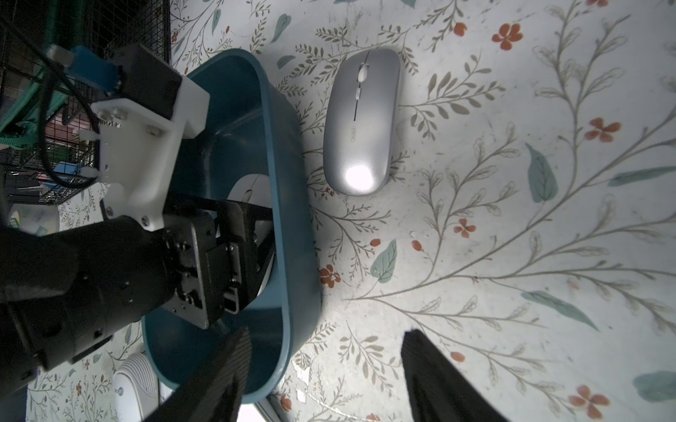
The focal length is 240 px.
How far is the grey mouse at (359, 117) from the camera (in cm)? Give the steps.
Physical span: about 11.0 cm
Opposite edges: (351, 194), (368, 50)
Apparent span = sqrt((368 - 351)^2 + (194 - 50)^2) = 145 px
Depth = focal length * physical span / apparent span = 240 * 11.0 / 145 = 18.2 cm
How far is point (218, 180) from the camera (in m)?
0.28
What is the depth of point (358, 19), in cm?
21.5
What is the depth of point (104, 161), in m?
0.14
